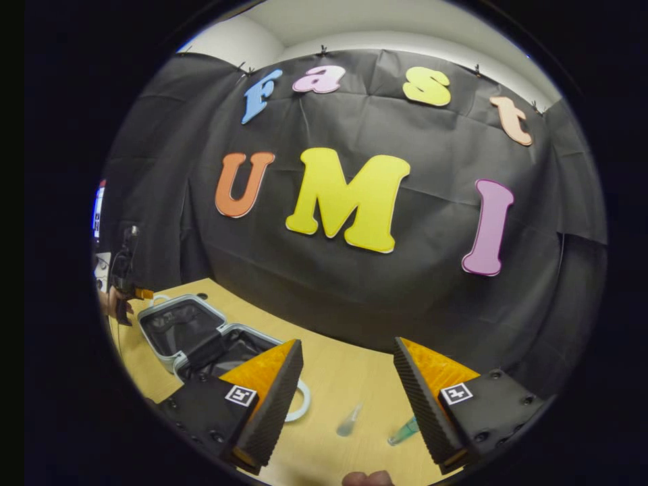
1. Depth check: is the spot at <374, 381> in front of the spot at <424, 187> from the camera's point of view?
yes
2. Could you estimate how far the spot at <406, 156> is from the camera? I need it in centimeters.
59.9
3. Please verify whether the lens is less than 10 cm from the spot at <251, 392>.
yes
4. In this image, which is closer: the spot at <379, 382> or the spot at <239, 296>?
spot at <379, 382>
